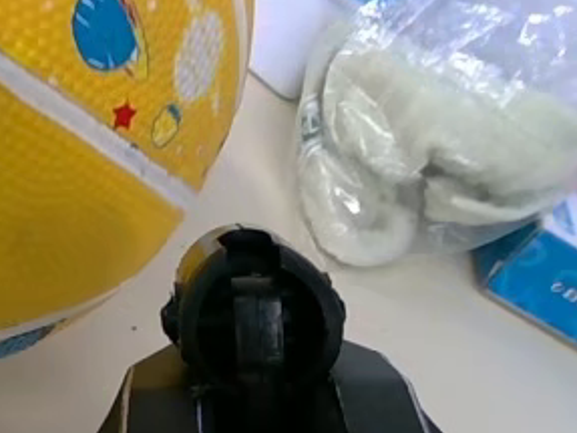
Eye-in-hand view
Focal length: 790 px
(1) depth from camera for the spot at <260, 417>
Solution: 8.0 centimeters.
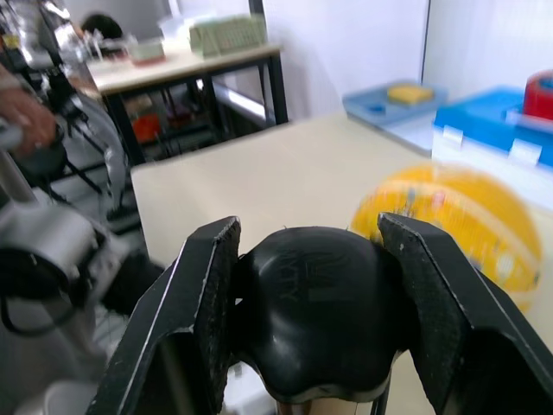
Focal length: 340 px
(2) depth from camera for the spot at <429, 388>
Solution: 6.8 centimeters.
